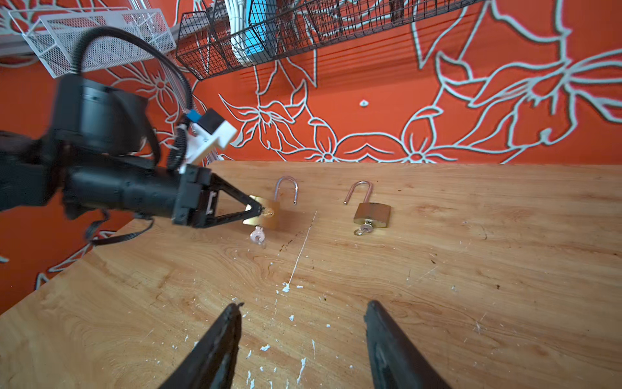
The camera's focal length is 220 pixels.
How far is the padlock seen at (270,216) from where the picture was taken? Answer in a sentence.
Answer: Along the camera's viewing axis, the padlock seen at (270,216) is 36.1 cm out.
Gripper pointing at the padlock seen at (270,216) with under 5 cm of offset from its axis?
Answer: No.
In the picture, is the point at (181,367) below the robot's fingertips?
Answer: Yes.
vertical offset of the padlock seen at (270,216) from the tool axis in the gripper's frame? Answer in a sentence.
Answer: In the end effector's frame, the vertical correction needed to align with the padlock seen at (270,216) is 11.4 cm down.
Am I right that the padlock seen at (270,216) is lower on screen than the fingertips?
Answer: No.
